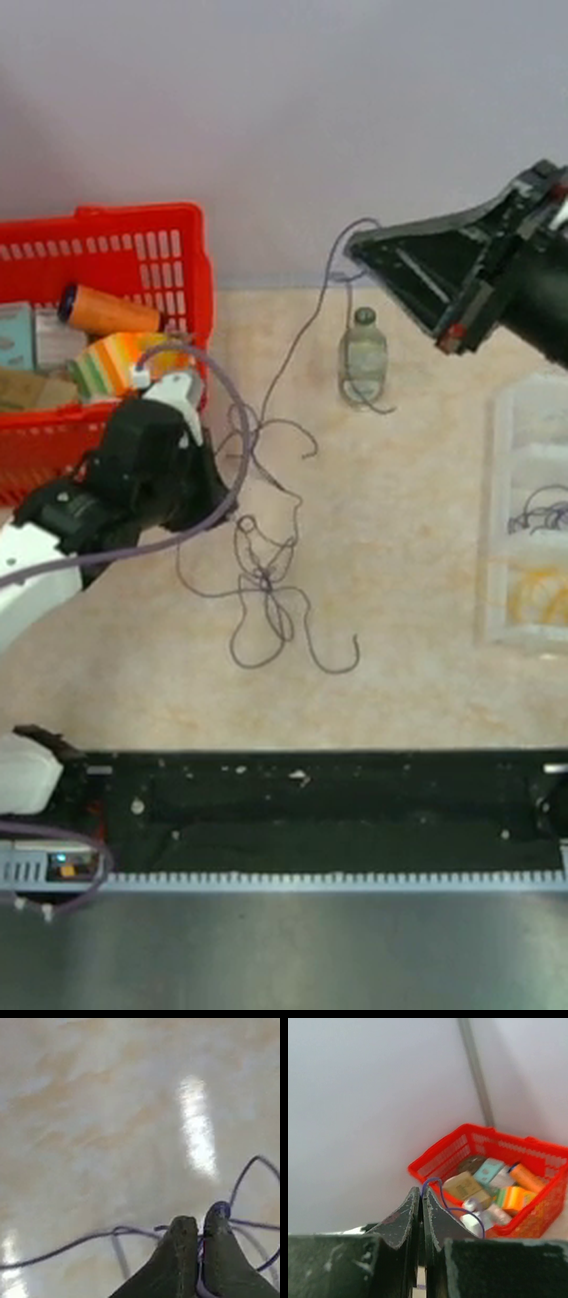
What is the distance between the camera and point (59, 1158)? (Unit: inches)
12 inches
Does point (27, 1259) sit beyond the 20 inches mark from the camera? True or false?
False
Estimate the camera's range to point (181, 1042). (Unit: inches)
12 inches
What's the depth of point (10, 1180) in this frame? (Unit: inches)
11 inches
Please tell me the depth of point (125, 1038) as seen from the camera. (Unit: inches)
12 inches
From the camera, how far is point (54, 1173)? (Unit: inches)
12 inches
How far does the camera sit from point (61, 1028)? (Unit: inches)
11 inches
